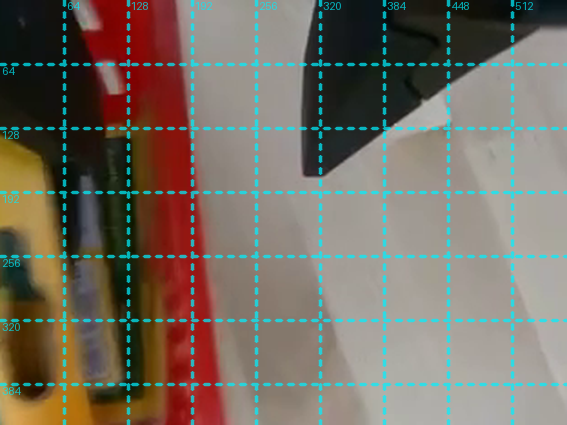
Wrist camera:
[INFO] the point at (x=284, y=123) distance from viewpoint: 0.301m
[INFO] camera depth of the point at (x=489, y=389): 0.279m
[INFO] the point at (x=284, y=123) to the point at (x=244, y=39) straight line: 0.051m
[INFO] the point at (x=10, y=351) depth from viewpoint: 0.138m
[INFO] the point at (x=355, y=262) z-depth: 0.288m
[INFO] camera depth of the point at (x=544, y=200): 0.301m
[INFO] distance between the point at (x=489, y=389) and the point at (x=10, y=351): 0.222m
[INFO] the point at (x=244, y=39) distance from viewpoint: 0.310m
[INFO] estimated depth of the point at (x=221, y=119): 0.299m
